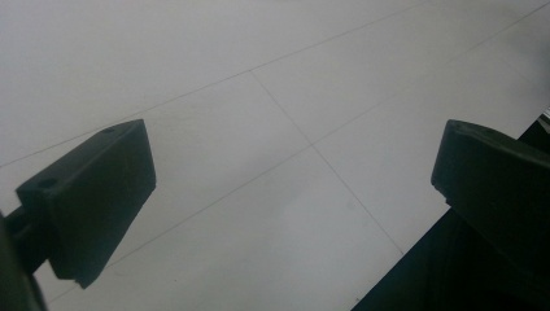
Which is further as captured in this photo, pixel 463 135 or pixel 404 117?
pixel 404 117

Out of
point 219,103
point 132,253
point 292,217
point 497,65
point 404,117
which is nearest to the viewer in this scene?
point 132,253

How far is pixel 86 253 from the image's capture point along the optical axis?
0.06m

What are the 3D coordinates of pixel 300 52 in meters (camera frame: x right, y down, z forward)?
(0.026, -0.106, 0.288)

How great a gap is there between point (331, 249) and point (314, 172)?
0.193 ft

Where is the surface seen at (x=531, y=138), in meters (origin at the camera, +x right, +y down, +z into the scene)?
(0.273, -0.019, 0.298)

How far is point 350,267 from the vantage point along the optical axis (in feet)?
0.63

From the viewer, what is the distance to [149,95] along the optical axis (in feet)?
0.75

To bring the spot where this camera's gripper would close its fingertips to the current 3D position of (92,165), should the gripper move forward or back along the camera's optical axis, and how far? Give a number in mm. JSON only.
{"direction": "back", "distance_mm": 47}

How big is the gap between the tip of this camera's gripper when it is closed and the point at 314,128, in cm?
14.1

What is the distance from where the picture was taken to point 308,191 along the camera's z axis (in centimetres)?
21.5

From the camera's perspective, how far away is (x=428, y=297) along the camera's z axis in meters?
0.19

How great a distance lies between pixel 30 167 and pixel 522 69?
0.52 metres

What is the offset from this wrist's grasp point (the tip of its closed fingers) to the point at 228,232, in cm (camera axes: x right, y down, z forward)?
(-3.6, 5.6, 8.0)

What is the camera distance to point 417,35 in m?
0.34

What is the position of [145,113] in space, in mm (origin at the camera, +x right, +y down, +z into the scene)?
(-101, -33, 219)

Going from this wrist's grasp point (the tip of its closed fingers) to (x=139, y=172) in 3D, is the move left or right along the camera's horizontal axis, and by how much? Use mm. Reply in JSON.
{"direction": "left", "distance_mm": 42}

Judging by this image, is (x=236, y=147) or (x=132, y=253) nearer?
(x=132, y=253)

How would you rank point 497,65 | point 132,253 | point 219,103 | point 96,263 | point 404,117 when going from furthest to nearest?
point 497,65
point 404,117
point 219,103
point 132,253
point 96,263

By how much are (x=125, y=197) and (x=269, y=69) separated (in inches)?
8.65

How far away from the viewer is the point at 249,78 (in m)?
0.26

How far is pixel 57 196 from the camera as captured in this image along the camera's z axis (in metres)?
0.05

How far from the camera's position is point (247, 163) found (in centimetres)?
21.5

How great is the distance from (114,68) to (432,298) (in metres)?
0.30

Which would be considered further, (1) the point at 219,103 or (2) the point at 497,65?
(2) the point at 497,65

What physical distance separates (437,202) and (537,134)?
176mm
